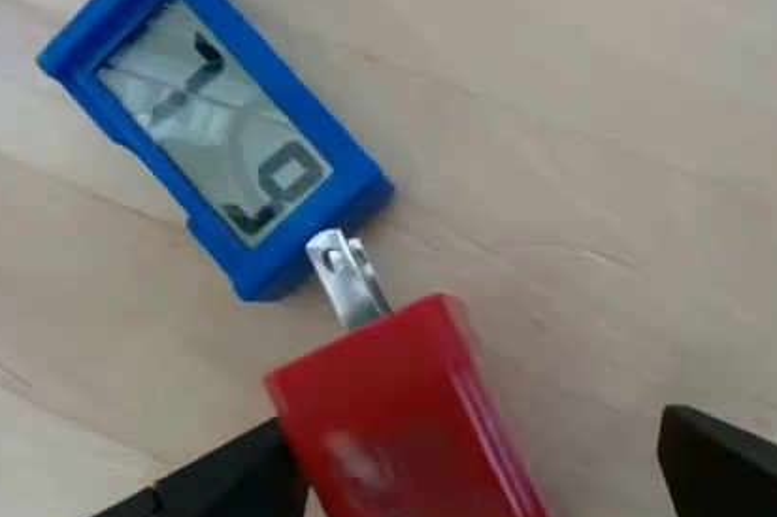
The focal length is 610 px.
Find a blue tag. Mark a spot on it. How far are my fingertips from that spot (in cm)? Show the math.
Where the fingertips would meet: pixel (496, 436), depth ≈ 10.9 cm
Blue tag: pixel (210, 134), depth ≈ 11.9 cm
Ahead = object depth - fingertip depth = 11.9 - 10.9 = 1.0 cm
Right of the fingertips ≈ -5.5 cm
Down from the fingertips ≈ -5.7 cm
Total distance = √(ahead² + right² + down²) = √(1.0² + (-5.5)² + (-5.7)²) = 8.0 cm
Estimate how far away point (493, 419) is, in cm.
8.8
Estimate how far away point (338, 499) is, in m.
0.09
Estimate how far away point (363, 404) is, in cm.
8.8
